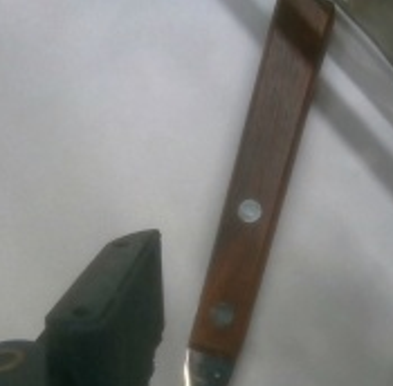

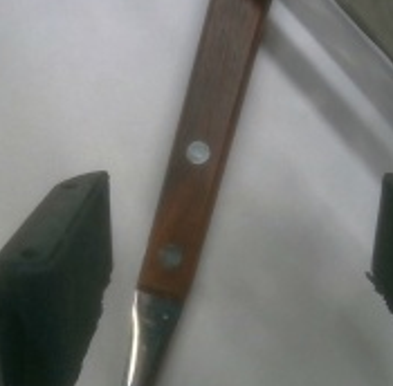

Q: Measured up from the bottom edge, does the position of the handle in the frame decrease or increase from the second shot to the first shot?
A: Decrease.
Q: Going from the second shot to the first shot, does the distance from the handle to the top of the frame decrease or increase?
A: Increase.
